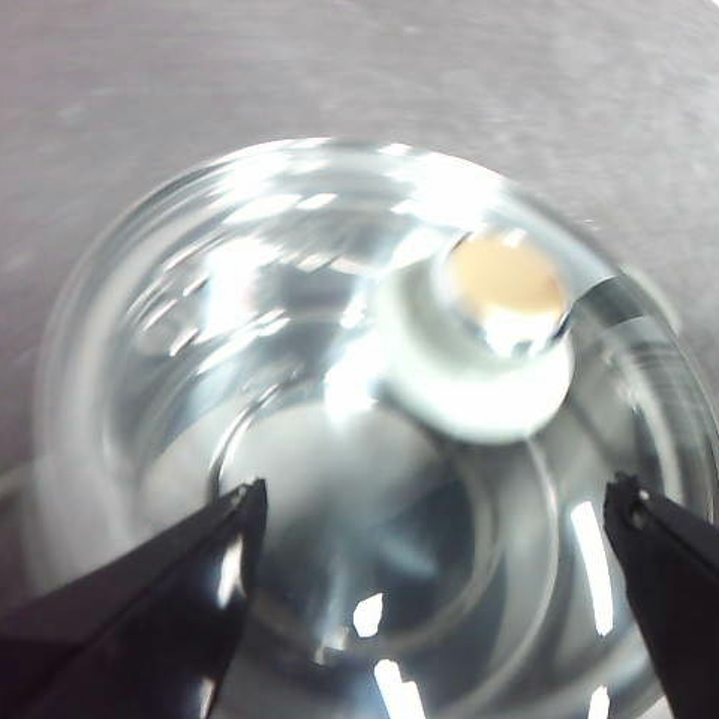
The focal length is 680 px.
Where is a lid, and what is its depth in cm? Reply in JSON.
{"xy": [429, 456], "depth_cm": 36.2}
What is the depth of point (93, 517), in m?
0.182
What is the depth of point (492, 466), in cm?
35.7
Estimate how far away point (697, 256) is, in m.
0.591
